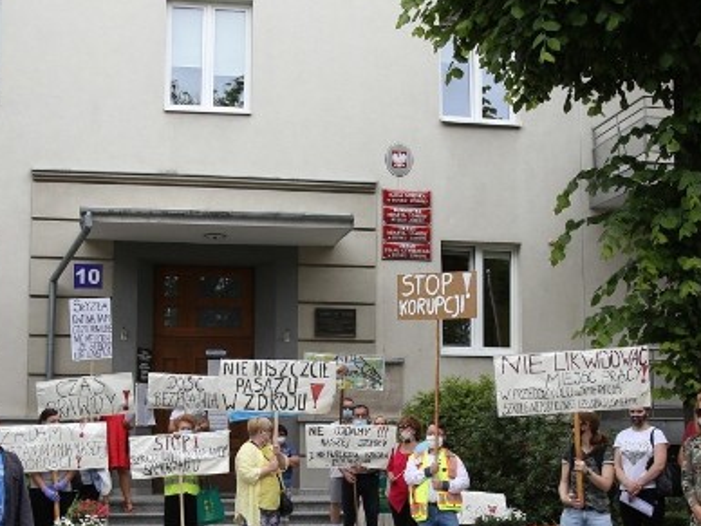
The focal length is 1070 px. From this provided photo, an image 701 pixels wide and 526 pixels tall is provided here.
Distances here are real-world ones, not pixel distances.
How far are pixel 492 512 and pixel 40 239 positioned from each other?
27.1ft

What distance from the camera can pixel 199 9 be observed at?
17.5m

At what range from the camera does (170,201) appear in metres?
16.6

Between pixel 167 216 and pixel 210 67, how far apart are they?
3.07 metres

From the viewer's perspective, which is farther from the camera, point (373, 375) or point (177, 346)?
point (177, 346)

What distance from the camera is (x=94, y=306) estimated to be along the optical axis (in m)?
14.1

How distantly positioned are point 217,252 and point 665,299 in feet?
26.9

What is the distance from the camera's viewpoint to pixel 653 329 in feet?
36.3

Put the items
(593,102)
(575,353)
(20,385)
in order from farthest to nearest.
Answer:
(20,385) → (593,102) → (575,353)

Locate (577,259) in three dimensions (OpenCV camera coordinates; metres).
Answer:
(3.76, -0.04, 17.95)

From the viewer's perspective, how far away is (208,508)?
12.3 meters

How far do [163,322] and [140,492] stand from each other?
112 inches

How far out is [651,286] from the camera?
35.9 ft

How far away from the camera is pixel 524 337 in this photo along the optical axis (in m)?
17.6

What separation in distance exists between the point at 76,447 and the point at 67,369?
14.3 ft

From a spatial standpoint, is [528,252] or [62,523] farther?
[528,252]

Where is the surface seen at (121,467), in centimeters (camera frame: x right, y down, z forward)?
(-307, 274, 1414)

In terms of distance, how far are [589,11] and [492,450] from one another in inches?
225

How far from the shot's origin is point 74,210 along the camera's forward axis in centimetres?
1637

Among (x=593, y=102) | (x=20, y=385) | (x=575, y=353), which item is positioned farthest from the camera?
(x=20, y=385)

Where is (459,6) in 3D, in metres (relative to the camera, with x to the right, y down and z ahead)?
(1.11, -2.61, 11.25)

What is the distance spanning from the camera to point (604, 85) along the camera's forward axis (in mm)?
11668

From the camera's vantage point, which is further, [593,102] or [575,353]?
[593,102]
